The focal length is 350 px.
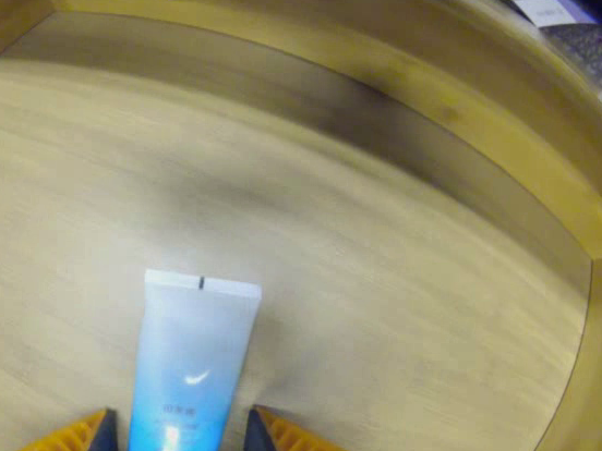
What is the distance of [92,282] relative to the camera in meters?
0.121

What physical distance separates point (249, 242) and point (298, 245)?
0.022 m

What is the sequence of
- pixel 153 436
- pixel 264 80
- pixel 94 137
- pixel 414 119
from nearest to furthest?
pixel 153 436 → pixel 94 137 → pixel 264 80 → pixel 414 119

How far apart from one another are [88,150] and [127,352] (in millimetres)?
109

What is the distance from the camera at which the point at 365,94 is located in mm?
204

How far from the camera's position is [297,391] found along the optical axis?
0.131 meters

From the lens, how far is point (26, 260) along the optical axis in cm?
11.4

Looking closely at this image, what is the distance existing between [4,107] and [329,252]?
0.198 metres

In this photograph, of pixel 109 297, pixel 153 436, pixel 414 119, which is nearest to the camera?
pixel 153 436

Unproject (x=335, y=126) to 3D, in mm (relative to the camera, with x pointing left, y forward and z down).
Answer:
(-22, 186, -62)

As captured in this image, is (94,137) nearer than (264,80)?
Yes

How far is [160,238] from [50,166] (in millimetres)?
70

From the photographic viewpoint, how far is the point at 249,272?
0.468ft

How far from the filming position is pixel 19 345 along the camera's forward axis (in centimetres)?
10.0

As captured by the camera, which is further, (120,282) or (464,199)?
(464,199)

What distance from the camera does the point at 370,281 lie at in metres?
0.159

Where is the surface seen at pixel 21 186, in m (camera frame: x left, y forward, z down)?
(0.125, 0.124, -0.027)

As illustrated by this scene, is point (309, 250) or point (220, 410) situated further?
point (309, 250)

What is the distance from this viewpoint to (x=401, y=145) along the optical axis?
0.197 meters

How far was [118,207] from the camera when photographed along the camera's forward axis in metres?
0.136

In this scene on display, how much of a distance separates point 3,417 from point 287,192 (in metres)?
0.175

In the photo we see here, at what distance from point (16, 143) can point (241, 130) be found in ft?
0.380

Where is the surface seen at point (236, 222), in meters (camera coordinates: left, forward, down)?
(0.028, 0.149, -0.001)
